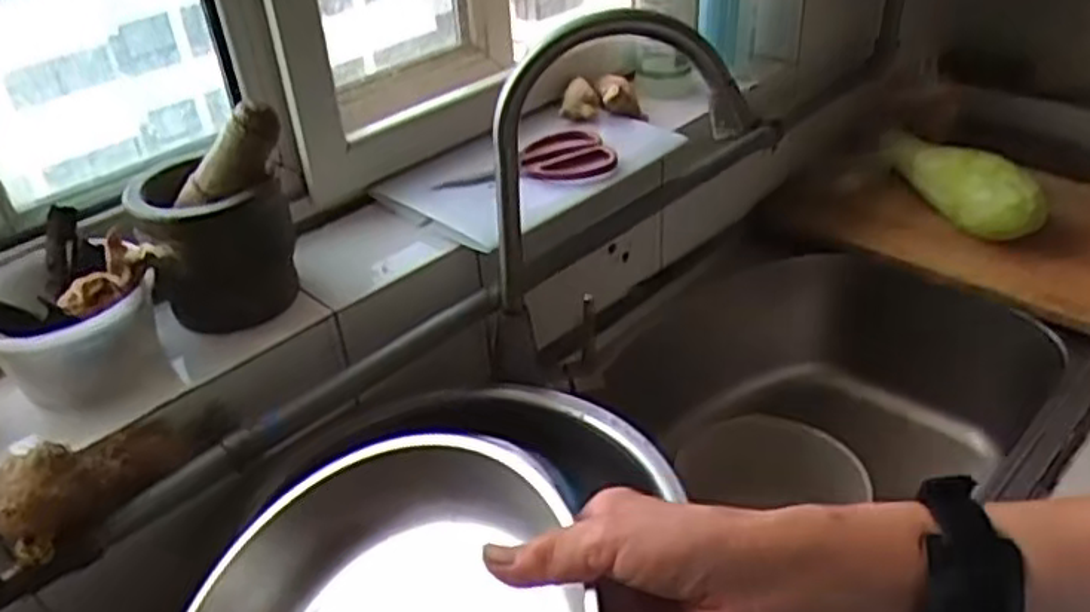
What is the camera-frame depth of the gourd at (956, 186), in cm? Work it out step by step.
Edge pixels: (882, 143), (1043, 224)
Actual span parallel to the image plane ~ 19.8 cm
Span in pixels = sqrt((1043 - 882)**2 + (224 - 143)**2) = 180 px
Focal length ~ 880 px
Depth = focal length * actual span / span in pixels = 880 * 19.8 / 180 = 96.8 cm
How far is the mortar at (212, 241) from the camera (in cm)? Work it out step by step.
Edge pixels: (185, 155), (254, 327)
Actual span parallel to the image plane ~ 13.6 cm
Span in pixels = sqrt((254 - 185)**2 + (327 - 155)**2) = 185 px
Depth = focal length * actual span / span in pixels = 880 * 13.6 / 185 = 64.7 cm
